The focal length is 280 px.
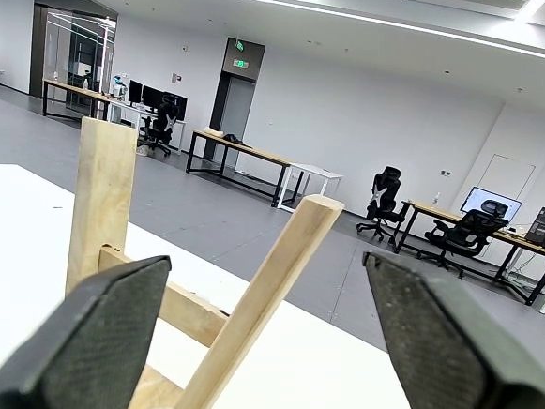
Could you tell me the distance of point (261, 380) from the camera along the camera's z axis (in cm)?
29.8

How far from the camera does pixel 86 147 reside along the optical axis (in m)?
0.196

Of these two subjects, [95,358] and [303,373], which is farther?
[303,373]

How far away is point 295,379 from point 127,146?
294 mm

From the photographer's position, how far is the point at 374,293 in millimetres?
90

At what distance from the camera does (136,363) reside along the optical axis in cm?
7.5

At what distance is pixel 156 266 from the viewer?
87 millimetres

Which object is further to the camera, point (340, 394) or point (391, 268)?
point (340, 394)

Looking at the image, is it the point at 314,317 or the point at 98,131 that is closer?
the point at 98,131

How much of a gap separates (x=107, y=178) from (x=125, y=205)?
0.080 ft

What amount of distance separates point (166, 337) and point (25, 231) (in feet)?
1.020

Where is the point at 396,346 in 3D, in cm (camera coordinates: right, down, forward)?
(3.4, 3.9, 7.5)

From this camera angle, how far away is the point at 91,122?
7.74 inches

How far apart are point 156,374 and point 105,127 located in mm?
221

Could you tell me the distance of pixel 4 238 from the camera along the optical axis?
412 millimetres

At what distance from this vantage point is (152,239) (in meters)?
0.526

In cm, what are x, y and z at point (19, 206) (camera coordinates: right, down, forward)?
(-44.7, 0.4, 50.9)
